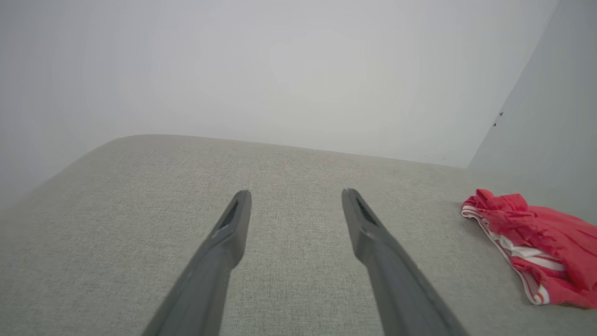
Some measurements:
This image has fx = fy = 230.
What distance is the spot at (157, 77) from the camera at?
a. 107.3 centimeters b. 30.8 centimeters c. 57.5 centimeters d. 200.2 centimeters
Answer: c.
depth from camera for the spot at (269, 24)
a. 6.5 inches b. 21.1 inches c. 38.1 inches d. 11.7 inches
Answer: b.
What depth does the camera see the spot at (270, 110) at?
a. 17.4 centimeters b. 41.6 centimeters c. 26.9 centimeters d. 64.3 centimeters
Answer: d.
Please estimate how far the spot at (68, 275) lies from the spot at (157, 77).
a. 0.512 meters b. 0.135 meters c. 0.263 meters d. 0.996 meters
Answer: a.
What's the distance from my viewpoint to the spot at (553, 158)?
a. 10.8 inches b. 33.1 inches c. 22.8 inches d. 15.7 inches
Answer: c.
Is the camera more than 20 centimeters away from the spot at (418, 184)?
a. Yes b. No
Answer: a.
